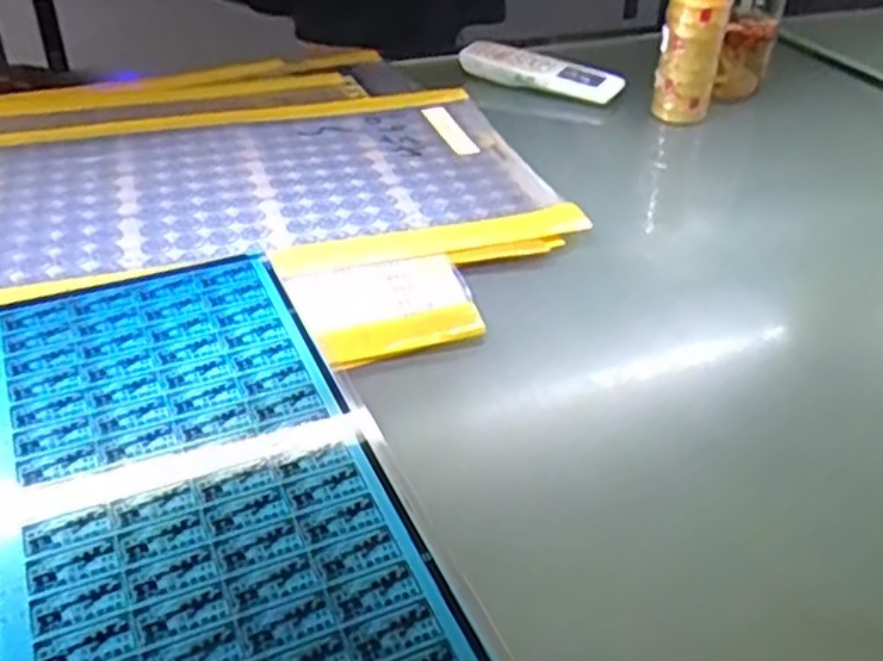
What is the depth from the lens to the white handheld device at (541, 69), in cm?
85.2
